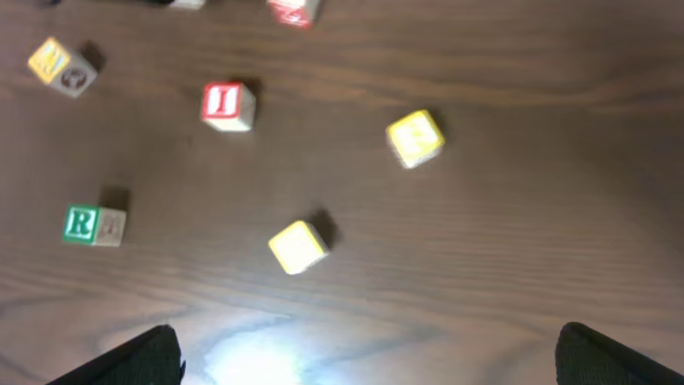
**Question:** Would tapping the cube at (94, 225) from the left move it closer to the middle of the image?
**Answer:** yes

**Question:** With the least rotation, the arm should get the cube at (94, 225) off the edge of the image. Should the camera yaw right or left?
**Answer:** right

